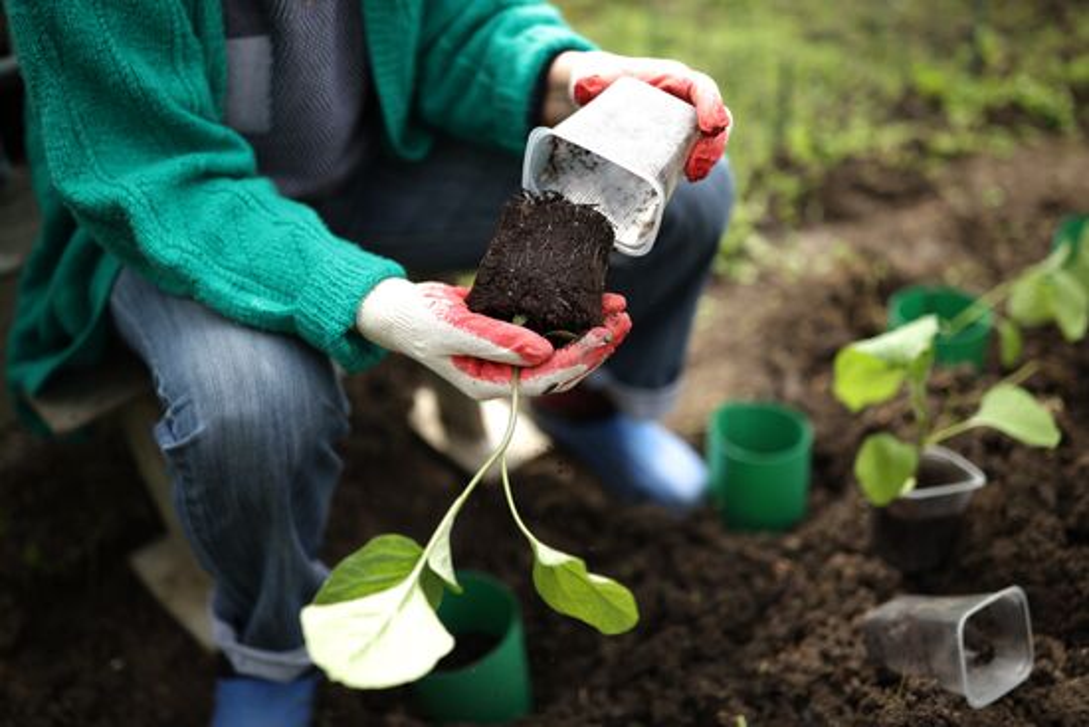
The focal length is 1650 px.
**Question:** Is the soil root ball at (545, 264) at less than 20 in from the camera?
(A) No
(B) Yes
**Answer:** (A)

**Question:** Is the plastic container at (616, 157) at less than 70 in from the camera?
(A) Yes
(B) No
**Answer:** (A)

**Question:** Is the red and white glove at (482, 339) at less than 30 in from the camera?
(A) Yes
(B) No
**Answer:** (B)

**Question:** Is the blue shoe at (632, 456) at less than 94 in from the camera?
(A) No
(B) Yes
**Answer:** (B)

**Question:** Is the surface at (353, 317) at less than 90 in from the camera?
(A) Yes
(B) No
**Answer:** (A)

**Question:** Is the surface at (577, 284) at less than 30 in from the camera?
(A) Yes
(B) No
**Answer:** (B)

